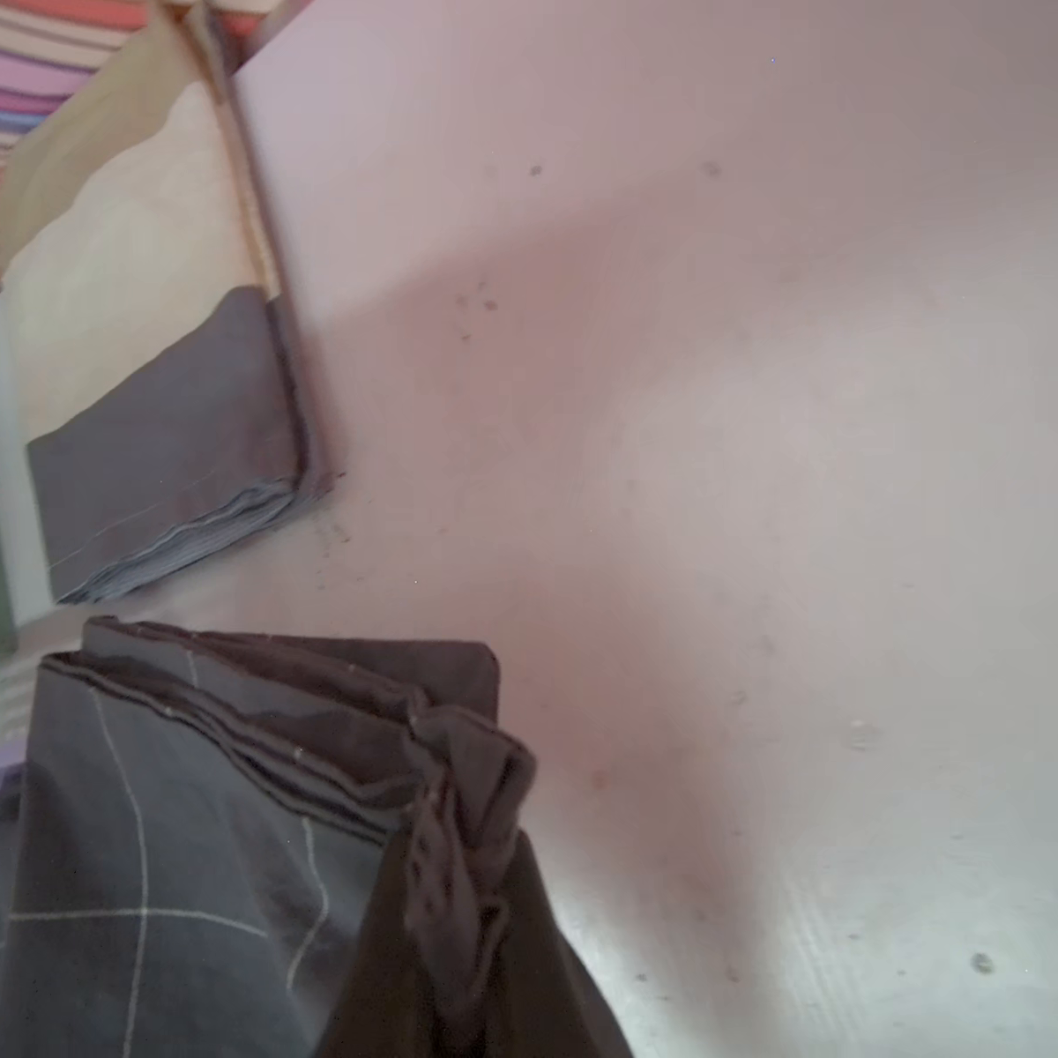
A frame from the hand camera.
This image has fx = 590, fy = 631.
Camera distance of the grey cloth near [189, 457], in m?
Around 0.313 m.
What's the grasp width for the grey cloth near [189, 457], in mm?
Maybe 117 mm.
